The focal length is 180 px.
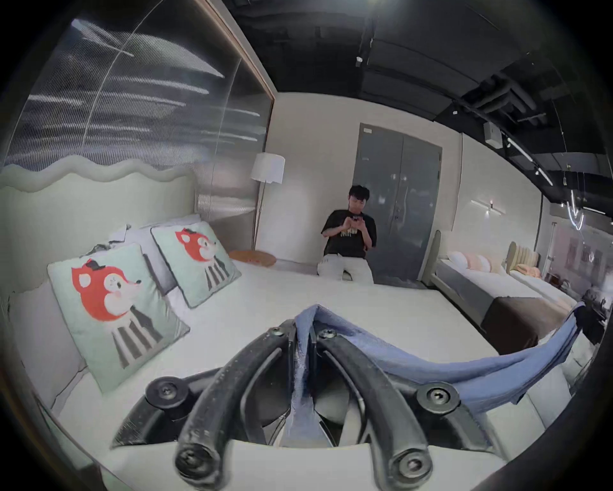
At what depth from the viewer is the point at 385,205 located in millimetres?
2540

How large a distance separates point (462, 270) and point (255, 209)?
3113mm

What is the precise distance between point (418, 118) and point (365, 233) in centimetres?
238.4

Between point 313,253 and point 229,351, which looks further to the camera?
point 313,253

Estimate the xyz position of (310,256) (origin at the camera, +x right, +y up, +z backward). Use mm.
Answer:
(57, -173, -2791)

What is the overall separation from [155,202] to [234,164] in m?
1.18

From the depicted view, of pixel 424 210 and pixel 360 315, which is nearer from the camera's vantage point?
pixel 360 315

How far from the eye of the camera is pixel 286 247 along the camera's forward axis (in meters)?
2.77

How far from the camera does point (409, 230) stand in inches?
101.57

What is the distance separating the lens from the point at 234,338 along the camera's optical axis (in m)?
0.57

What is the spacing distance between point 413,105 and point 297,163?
6.805 ft

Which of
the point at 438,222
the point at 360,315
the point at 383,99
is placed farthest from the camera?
the point at 438,222

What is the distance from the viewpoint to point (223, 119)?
1347 mm

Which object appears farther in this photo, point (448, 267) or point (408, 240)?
point (408, 240)

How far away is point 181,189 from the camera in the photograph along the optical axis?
101.9 cm

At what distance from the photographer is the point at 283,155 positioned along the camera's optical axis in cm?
250.4

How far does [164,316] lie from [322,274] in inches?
44.64

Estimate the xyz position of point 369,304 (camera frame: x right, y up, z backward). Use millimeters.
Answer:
(344, -326, -937)

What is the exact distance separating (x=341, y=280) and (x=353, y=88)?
2.94m

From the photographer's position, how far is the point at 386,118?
2202mm

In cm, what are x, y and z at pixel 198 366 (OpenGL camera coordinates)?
(-32.9, -36.7, -40.5)

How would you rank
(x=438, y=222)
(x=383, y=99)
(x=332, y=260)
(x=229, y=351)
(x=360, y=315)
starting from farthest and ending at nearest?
1. (x=438, y=222)
2. (x=383, y=99)
3. (x=332, y=260)
4. (x=360, y=315)
5. (x=229, y=351)

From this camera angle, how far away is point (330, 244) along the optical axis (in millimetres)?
1706
